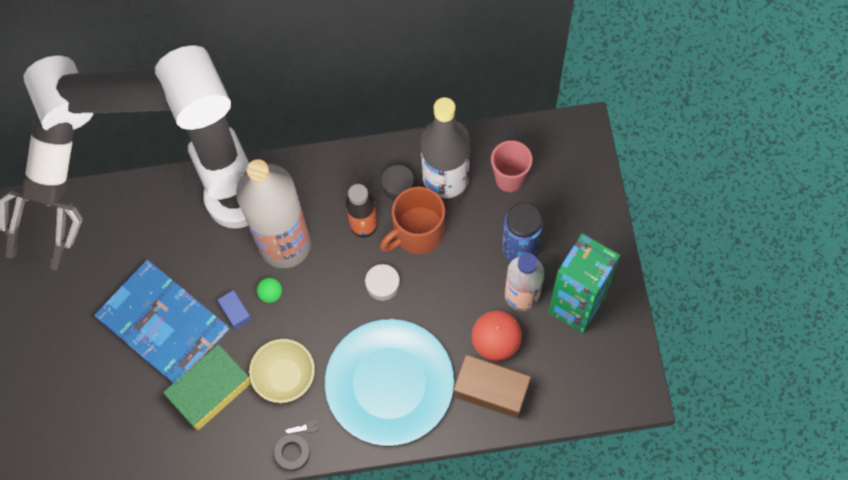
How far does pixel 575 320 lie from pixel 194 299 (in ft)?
2.038

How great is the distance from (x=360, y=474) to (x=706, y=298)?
35.76 inches

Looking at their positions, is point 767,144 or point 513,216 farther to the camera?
point 767,144

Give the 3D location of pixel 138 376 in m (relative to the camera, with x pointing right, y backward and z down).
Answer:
(-0.462, -2.047, 0.221)

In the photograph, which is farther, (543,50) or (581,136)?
(543,50)

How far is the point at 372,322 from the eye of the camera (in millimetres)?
2055

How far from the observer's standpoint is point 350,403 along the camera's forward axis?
2.015 meters

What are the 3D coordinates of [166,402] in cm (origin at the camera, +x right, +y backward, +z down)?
(-41.4, -203.1, 26.1)

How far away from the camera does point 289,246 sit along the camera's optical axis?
2022mm

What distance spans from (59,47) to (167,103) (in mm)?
646

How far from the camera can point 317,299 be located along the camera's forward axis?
82.11 inches

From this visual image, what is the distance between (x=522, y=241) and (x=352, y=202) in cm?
27.6

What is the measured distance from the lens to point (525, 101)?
2.800m

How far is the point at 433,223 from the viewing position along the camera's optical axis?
2.123 meters

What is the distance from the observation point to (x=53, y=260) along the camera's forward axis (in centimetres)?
200.0

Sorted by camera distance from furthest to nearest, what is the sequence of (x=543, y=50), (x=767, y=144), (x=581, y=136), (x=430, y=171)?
1. (x=767, y=144)
2. (x=543, y=50)
3. (x=581, y=136)
4. (x=430, y=171)

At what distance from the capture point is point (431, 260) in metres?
2.105
